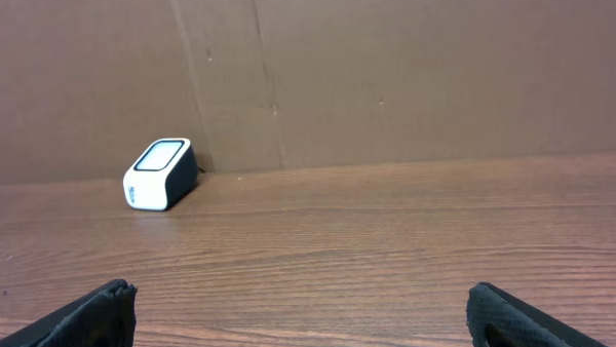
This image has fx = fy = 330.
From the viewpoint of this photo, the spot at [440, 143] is 589 millimeters away.
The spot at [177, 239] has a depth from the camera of 475 millimeters.
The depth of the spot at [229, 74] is 602 millimeters.
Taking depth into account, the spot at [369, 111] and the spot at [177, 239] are 375 millimeters apart.
